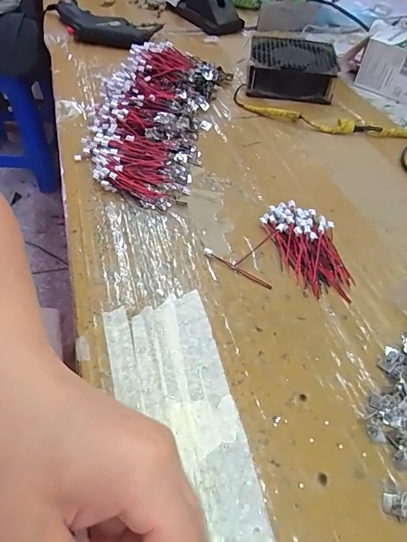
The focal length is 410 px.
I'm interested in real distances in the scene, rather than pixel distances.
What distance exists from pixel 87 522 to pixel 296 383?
0.161 meters

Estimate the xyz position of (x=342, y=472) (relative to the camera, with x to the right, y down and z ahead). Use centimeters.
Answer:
(7.9, 11.5, 23.6)

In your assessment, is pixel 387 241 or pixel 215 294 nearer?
pixel 215 294

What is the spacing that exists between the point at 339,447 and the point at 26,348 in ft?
0.612

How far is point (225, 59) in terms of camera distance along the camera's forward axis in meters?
0.639

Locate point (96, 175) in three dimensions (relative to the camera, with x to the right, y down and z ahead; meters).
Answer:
(-0.104, -0.092, 0.393)

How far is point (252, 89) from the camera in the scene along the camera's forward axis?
55.4 centimetres

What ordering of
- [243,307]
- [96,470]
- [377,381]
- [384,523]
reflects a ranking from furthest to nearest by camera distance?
[243,307]
[377,381]
[384,523]
[96,470]

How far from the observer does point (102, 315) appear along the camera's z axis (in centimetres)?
29.6

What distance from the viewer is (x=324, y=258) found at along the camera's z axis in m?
0.342

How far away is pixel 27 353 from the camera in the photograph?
0.178 m

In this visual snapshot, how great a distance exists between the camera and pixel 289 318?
12.02 inches

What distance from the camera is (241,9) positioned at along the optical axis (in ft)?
2.560

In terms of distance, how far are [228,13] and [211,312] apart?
1.971 ft

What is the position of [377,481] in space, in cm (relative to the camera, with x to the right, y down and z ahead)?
(9.8, 11.9, 23.4)

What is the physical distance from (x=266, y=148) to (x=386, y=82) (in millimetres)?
235

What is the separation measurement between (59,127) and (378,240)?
367 millimetres

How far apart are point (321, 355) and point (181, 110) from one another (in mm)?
321

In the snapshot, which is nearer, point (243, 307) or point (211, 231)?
point (243, 307)

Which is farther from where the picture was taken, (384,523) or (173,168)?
(173,168)

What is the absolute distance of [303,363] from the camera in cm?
28.2

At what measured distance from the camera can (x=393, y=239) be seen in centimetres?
36.7

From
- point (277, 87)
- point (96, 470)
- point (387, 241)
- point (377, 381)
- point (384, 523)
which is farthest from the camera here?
point (277, 87)
